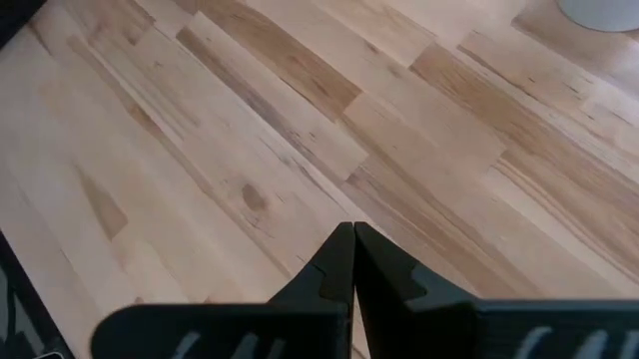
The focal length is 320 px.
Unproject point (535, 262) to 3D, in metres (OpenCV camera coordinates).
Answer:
(0.169, 0.066, 0.259)

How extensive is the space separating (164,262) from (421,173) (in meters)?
0.271

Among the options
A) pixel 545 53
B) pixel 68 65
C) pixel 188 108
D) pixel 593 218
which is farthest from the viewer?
pixel 68 65

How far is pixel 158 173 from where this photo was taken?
1.158 feet

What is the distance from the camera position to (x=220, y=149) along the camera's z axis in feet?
1.122

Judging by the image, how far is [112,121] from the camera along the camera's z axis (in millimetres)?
382

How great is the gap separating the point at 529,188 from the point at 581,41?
142 millimetres

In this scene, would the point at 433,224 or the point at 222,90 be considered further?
the point at 222,90

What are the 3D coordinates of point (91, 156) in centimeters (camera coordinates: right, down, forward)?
(-27.7, -3.0, 37.8)

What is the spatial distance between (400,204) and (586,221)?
0.146 meters

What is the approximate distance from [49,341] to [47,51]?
0.366 metres

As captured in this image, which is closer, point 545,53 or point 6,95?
point 545,53

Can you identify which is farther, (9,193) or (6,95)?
(6,95)

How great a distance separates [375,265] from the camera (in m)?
0.074

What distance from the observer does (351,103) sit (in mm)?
320

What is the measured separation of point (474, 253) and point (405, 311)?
0.798 feet

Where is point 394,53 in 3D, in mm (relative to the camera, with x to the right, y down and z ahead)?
(68, -127, 320)

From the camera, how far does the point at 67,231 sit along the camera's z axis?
364 mm

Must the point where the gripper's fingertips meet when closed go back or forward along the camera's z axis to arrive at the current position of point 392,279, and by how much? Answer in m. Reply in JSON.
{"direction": "back", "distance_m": 0.043}

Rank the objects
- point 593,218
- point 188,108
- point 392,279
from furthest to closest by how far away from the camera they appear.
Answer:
point 188,108, point 593,218, point 392,279

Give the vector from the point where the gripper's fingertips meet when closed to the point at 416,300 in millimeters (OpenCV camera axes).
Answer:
(6, 3, -52)

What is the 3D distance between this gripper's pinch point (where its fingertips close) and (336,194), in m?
0.196

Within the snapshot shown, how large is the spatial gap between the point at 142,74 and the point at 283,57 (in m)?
0.180

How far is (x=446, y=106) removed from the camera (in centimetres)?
29.9

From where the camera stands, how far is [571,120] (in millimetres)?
273

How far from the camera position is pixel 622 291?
0.243 metres

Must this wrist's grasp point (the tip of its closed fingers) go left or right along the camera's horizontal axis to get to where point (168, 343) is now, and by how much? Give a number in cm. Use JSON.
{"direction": "left", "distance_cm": 2.8}
